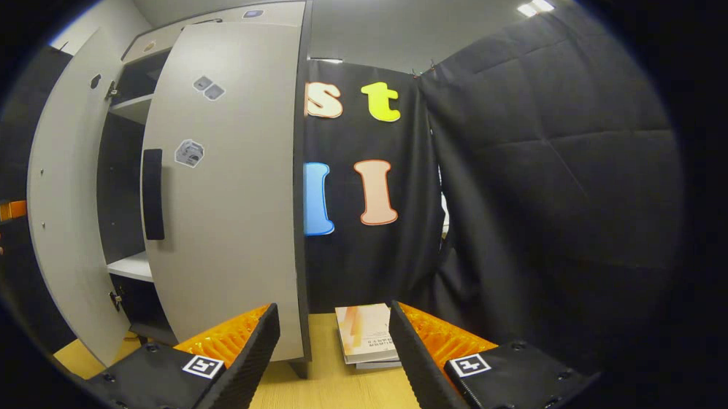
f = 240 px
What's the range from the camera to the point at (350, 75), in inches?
42.5in.

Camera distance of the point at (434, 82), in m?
1.054m.

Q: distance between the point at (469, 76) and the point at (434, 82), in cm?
26.7cm.

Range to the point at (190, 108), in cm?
31.0cm.

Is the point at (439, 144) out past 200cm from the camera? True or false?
False.

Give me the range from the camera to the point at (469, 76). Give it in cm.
82.0cm.

